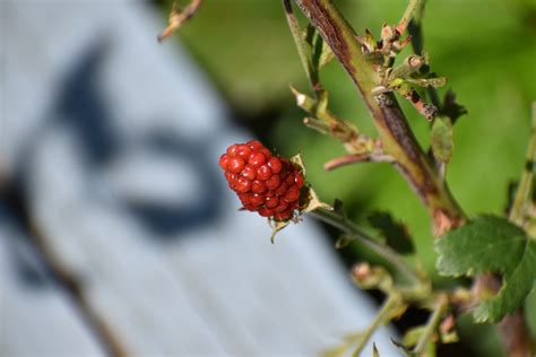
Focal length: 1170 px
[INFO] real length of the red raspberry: 16 mm
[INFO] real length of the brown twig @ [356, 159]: 13 mm
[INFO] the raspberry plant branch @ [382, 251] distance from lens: 247 mm
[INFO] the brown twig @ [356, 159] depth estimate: 226 mm
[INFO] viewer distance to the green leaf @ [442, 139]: 220 mm
